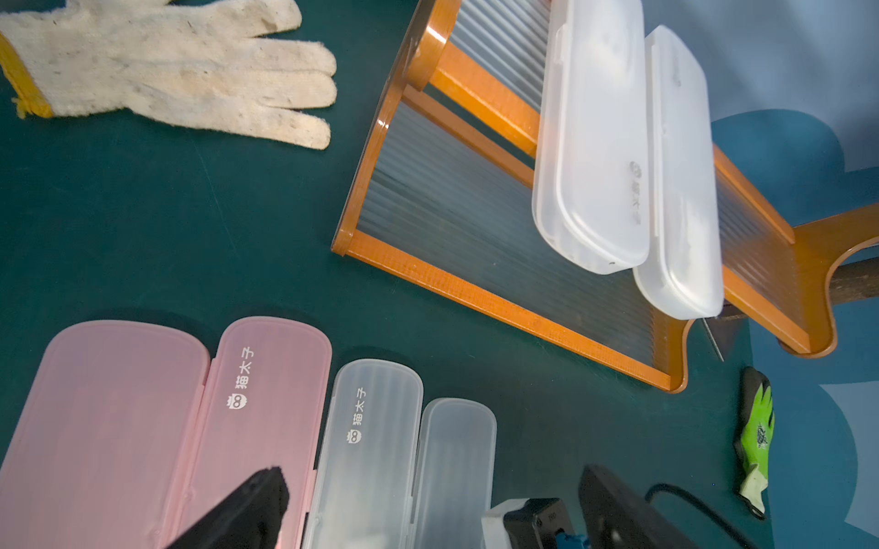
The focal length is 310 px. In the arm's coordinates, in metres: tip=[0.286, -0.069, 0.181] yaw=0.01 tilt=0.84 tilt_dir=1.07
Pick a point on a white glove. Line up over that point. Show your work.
White glove: at (178, 63)
Where the gripper would land: (334, 418)
Offset right in the image ~ -0.126 m
Offset up in the image ~ 0.237 m
Image right, in the arm's axes = (cos(yaw), sin(yaw)) = (cos(0.01), sin(0.01)) = (1.000, 0.010)
Image up, in the arm's axes = (-sin(yaw), cos(yaw)) = (-0.010, 1.000)
Move = offset right * image right + offset up * image up = -0.126 * (1.000, 0.010) + 0.237 * (-0.010, 1.000) = (-0.128, 0.236) m
Target = tip + move = (0.286, -0.069) + (-0.128, 0.236) = (0.158, 0.167) m
Distance to move = sqrt((-0.128)**2 + 0.236**2) = 0.268 m
Lined up to begin with (within 0.02 m)? 0.268 >= 0.02, so no
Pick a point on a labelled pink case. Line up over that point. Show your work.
Labelled pink case: at (142, 435)
Where the gripper would land: (334, 418)
Offset right in the image ~ -0.111 m
Offset up in the image ~ -0.003 m
Image right, in the arm's axes = (cos(yaw), sin(yaw)) = (cos(0.01), sin(0.01)) = (1.000, 0.010)
Image up, in the arm's axes = (-sin(yaw), cos(yaw)) = (-0.010, 1.000)
Move = offset right * image right + offset up * image up = -0.111 * (1.000, 0.010) + (-0.003) * (-0.010, 1.000) = (-0.111, -0.004) m
Target = tip + move = (0.286, -0.069) + (-0.111, -0.004) = (0.175, -0.073) m
Distance to move = sqrt((-0.111)**2 + (-0.004)**2) = 0.111 m
Lined up to begin with (within 0.02 m)? 0.111 >= 0.02, so no
